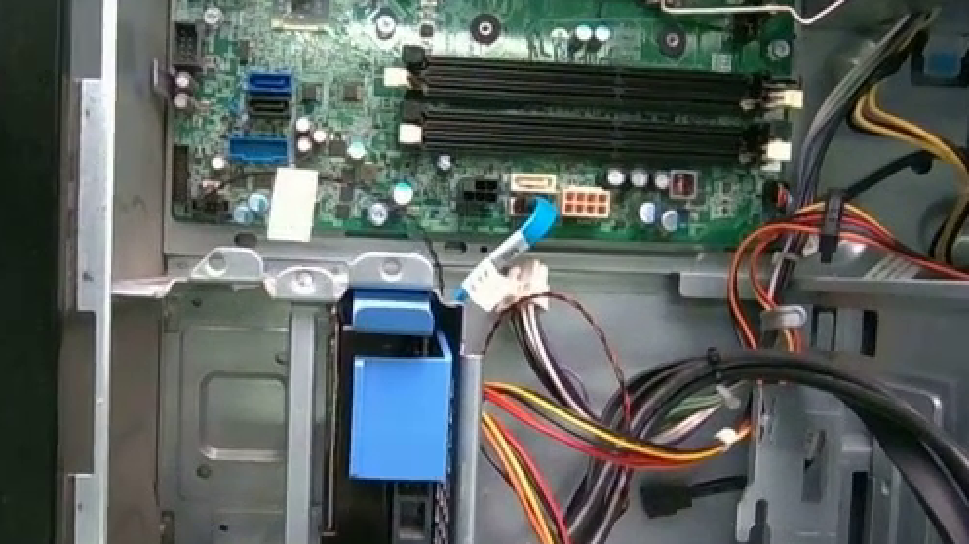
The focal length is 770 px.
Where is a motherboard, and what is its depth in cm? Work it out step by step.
Pixel: (416, 14)
Edges: (172, 16), (792, 35)
Span in the image = √((792 - 172)² + (35 - 16)²) = 620 px
Physical span ≈ 24.5 cm
Distance from the camera = focal length × physical span / span in the image = 770 × 24.5 / 620 = 30.4 cm
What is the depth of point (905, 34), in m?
0.294
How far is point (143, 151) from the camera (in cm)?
26.7
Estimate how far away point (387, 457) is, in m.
0.164
